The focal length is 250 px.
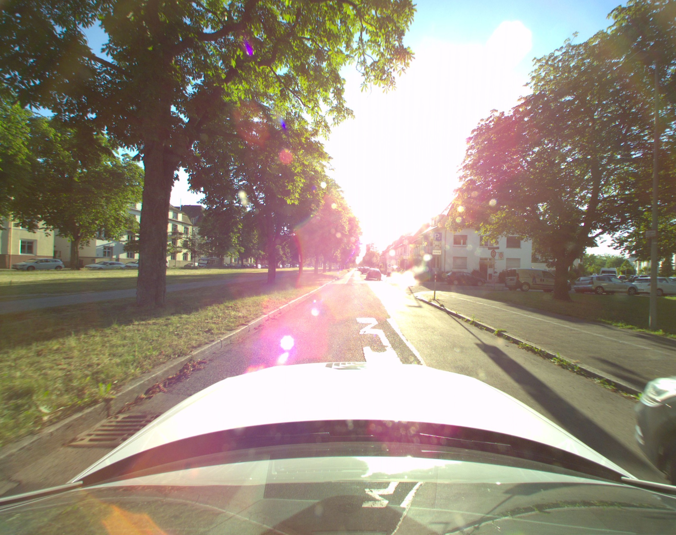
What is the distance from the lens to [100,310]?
21.6 ft

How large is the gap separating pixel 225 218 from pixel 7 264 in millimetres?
39542

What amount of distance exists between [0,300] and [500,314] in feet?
54.4

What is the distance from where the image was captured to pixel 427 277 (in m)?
30.2

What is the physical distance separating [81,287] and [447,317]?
1715 centimetres

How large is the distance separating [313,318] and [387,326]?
7.85 ft

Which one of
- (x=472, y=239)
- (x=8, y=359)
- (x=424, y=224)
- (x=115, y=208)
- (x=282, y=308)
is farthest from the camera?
(x=424, y=224)

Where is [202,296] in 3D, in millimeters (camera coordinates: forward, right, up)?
(10418, -5769, -1217)

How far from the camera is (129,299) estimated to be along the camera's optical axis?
855 cm

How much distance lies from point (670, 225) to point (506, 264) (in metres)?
19.9

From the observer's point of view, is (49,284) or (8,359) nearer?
(8,359)

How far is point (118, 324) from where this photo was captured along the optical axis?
547cm

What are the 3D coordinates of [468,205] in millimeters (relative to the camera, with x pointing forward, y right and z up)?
(12189, 6039, 2866)

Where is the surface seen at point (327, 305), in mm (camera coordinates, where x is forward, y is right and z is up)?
(10505, -640, -1630)

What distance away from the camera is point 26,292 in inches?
396

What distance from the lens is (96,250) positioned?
42496mm

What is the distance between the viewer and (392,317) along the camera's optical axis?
8121 mm

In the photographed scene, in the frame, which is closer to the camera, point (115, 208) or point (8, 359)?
point (8, 359)

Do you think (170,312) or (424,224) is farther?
(424,224)

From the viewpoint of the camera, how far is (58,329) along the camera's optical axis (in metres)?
4.91

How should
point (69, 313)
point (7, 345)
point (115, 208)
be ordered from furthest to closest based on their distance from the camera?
1. point (115, 208)
2. point (69, 313)
3. point (7, 345)

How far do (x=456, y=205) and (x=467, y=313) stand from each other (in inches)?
317

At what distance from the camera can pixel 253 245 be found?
223ft
